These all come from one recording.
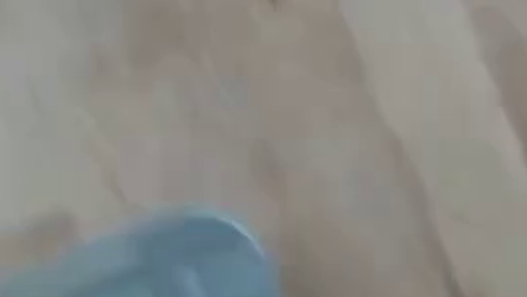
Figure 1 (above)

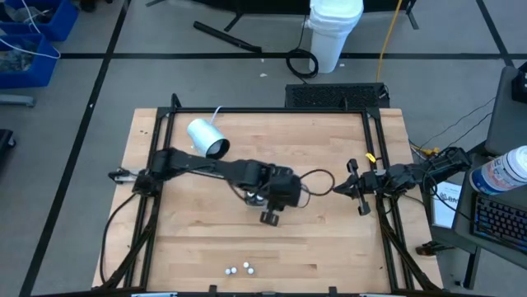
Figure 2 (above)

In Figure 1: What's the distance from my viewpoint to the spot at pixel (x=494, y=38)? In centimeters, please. The spot at pixel (x=494, y=38) sits about 26.5 cm away.
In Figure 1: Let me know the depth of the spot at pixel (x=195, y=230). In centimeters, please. That's 26.4 cm.
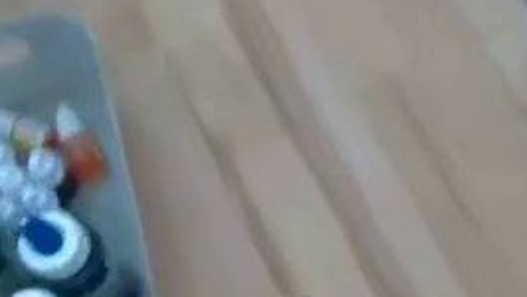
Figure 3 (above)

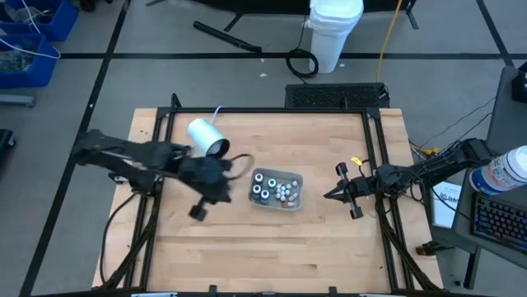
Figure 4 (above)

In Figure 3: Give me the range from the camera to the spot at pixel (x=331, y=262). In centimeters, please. Close to 35.8 cm.
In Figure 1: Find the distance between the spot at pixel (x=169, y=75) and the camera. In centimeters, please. That's 28.2 cm.
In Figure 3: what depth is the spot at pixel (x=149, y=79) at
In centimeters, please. About 41.1 cm from the camera.
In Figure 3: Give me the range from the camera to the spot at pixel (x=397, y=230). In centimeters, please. Depth: 36.5 cm.
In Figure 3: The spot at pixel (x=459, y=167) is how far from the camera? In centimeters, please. The depth is 38.0 cm.
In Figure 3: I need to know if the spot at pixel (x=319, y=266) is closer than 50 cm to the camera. Yes.
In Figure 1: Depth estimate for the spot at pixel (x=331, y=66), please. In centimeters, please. 27.2 cm, roughly.
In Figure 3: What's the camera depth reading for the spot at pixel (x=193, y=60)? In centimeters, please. Roughly 41.6 cm from the viewpoint.
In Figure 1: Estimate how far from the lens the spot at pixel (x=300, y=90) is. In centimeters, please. I'd estimate 27.2 cm.
